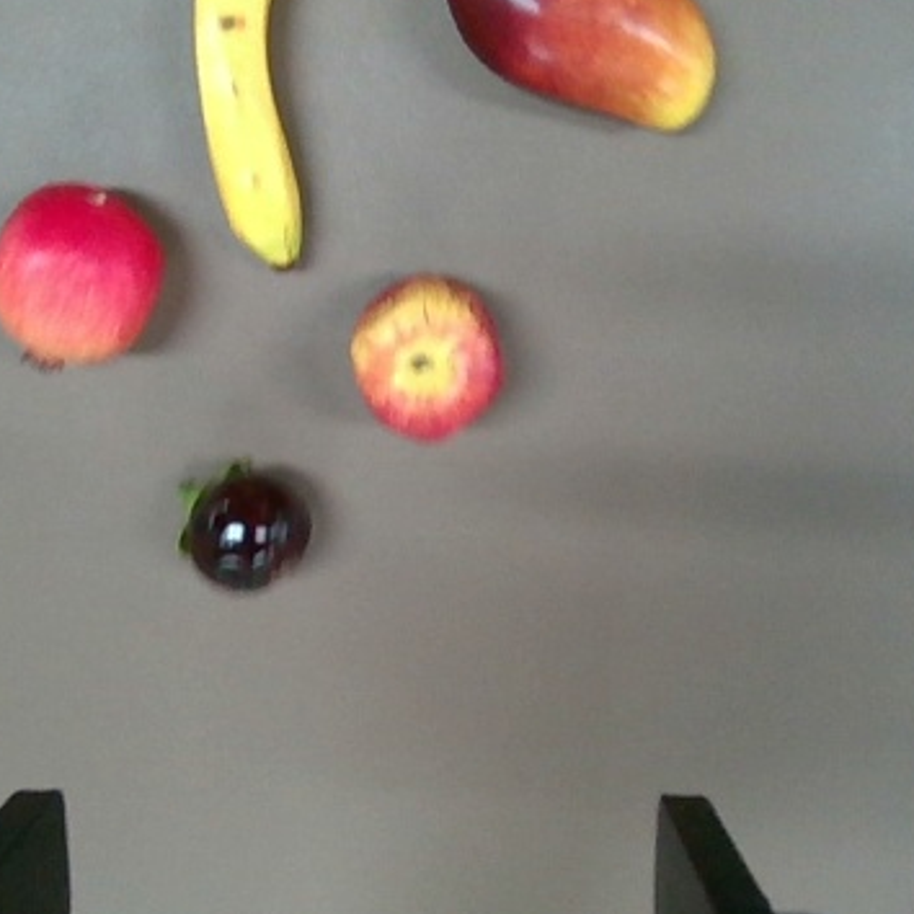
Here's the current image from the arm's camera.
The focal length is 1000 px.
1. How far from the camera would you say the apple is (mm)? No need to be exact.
432 millimetres
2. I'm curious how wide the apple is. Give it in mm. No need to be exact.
65 millimetres
